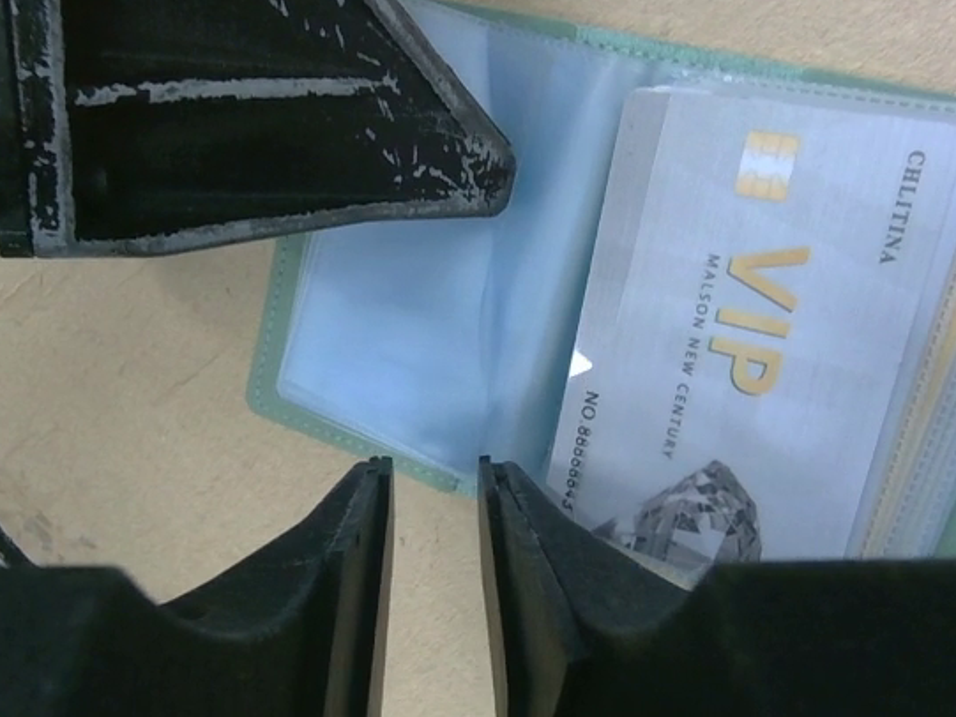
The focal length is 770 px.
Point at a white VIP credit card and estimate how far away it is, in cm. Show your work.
Pixel: (789, 196)
Edges: (585, 293), (915, 362)
Size in the image = sqrt((915 - 585)**2 + (362 - 293)**2) = 337 px
Real size ~ 5.7 cm
Depth = focal length * real size / size in the image = 770 * 5.7 / 337 = 13.0 cm
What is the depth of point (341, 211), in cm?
13.2
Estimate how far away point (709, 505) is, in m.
0.141
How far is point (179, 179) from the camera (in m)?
0.120
